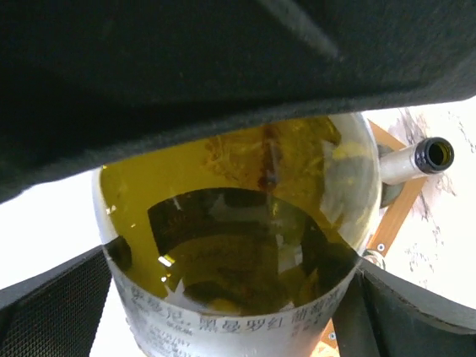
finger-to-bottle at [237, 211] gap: 7.4cm.
